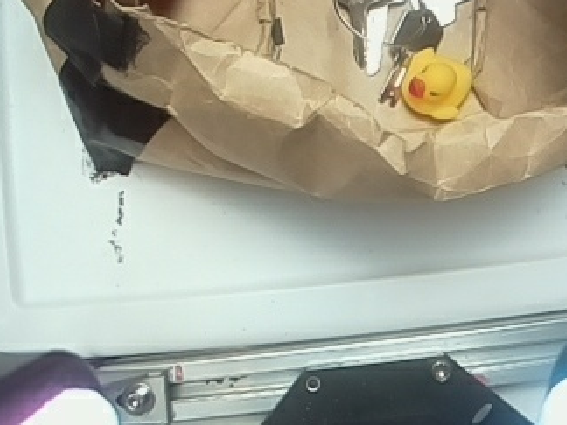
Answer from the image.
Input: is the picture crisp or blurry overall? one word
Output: blurry
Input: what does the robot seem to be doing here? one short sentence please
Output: it seems to be reaching for small items in a crumpled paper bag.
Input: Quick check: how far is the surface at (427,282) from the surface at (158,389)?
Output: 140 millimetres
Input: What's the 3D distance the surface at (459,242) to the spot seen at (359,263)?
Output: 50 millimetres
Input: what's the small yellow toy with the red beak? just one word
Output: duck
